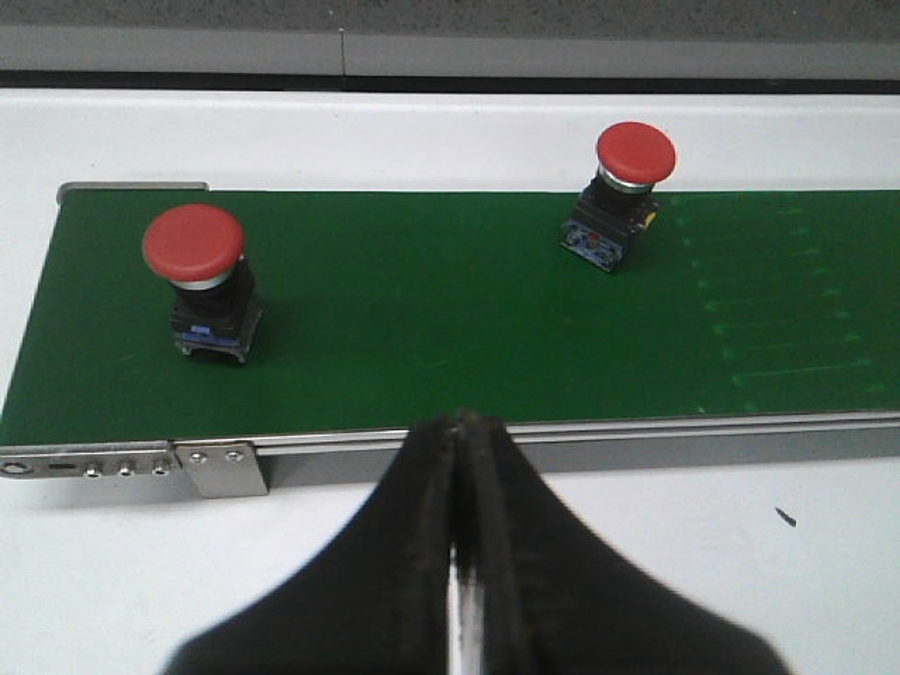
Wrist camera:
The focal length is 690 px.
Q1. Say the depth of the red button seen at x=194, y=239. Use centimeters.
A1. ~27.4 centimeters.

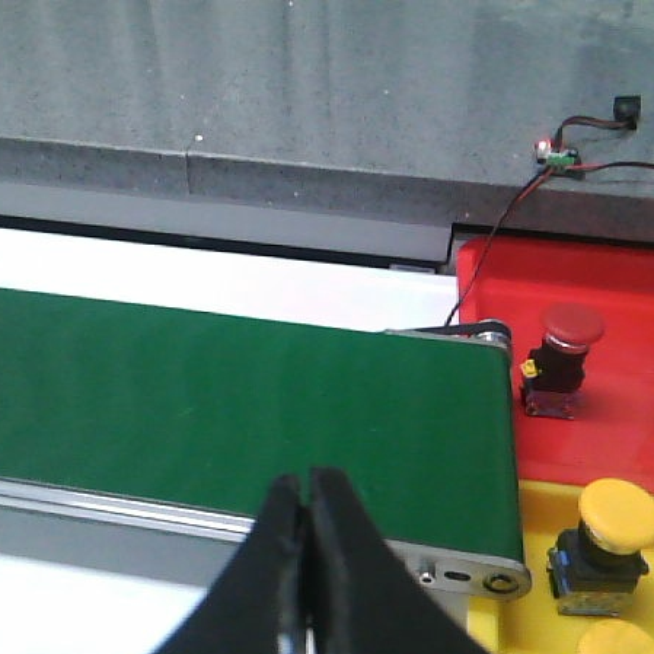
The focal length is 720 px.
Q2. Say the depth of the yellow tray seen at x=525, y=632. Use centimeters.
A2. ~37.2 centimeters.

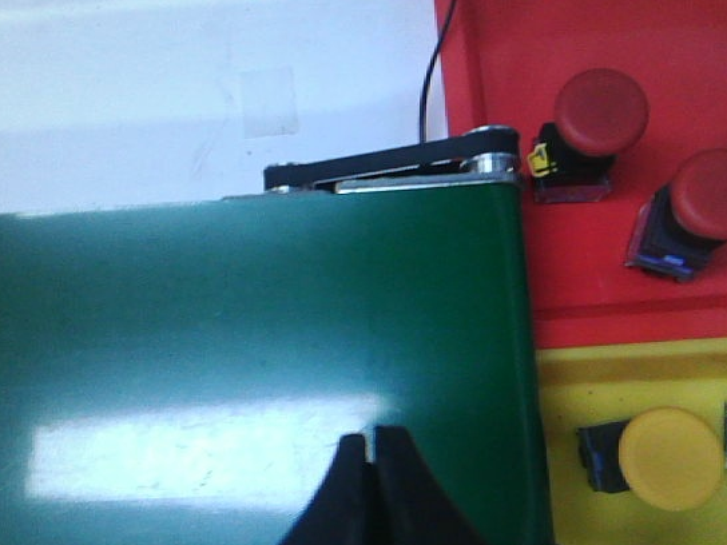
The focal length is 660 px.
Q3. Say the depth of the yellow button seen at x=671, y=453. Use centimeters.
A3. ~24.4 centimeters.

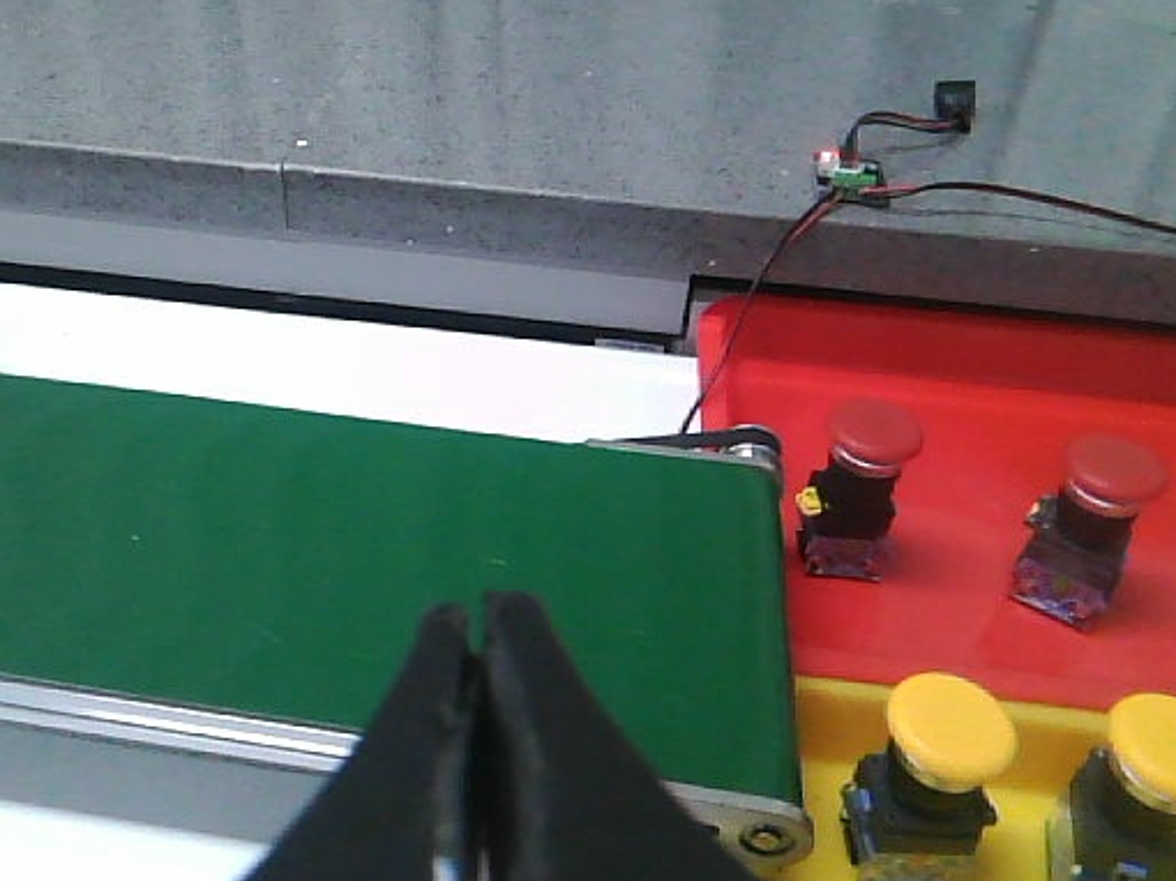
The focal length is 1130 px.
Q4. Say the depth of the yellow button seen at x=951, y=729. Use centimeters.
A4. ~34.2 centimeters.

